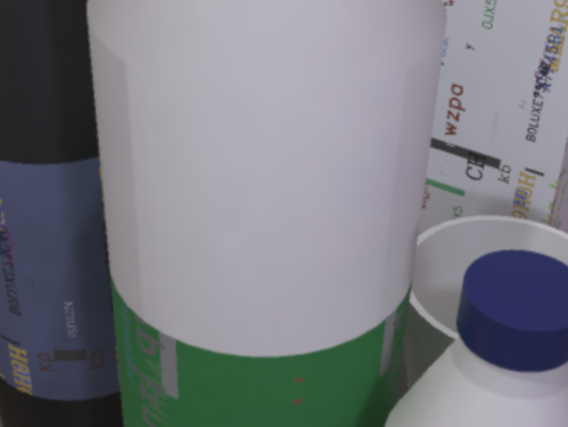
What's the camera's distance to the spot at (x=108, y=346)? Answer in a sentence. The estimated depth of the spot at (x=108, y=346) from the camera is 16 inches.
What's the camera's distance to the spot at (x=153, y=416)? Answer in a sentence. The estimated depth of the spot at (x=153, y=416) from the camera is 12 inches.
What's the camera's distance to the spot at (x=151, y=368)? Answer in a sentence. The estimated depth of the spot at (x=151, y=368) from the camera is 11 inches.
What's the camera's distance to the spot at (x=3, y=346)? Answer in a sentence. The estimated depth of the spot at (x=3, y=346) from the camera is 16 inches.
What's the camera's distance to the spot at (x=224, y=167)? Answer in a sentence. The estimated depth of the spot at (x=224, y=167) from the camera is 9 inches.
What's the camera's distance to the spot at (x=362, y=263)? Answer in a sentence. The estimated depth of the spot at (x=362, y=263) from the camera is 10 inches.
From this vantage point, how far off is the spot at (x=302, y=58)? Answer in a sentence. The depth of the spot at (x=302, y=58) is 9 inches.
